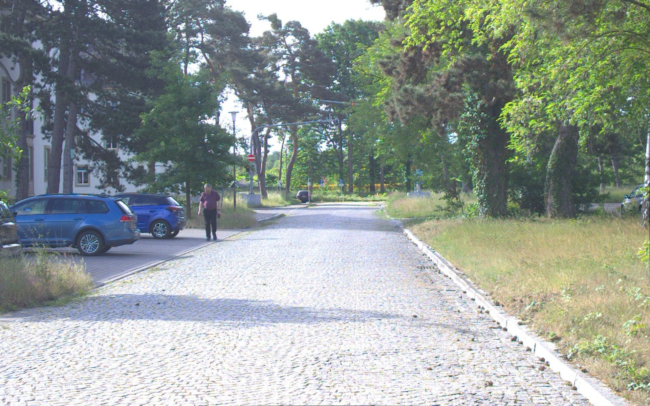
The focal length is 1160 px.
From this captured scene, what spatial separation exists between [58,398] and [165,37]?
4886cm

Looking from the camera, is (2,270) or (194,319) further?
(2,270)

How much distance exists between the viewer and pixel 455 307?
15.3 meters

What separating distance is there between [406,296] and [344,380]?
7.53 meters

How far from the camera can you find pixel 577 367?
373 inches

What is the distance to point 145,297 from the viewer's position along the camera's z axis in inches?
659

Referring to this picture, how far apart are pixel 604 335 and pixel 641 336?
579mm

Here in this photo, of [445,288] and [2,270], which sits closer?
[2,270]

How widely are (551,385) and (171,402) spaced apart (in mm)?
2970

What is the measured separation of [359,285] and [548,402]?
397 inches

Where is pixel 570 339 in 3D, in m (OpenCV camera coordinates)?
(2.33, 1.31, 10.89)

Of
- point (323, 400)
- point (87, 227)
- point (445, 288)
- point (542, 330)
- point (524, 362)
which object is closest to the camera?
point (323, 400)

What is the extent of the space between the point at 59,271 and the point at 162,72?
33694 mm

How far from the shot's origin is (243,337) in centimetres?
1175

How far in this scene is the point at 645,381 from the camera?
8231mm

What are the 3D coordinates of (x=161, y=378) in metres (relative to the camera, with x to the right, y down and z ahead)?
(-1.28, 1.42, 9.25)

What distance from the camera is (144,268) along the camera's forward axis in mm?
23607

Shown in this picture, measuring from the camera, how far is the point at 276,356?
10.4m

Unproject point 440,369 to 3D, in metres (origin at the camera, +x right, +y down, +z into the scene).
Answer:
(1.01, 1.45, 9.92)

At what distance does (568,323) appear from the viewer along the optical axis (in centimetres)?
1142

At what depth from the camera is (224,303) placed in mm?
15557

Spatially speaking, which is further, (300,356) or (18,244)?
(18,244)

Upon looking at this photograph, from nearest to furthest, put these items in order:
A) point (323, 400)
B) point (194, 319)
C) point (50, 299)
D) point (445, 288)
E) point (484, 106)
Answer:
point (323, 400) < point (194, 319) < point (50, 299) < point (445, 288) < point (484, 106)
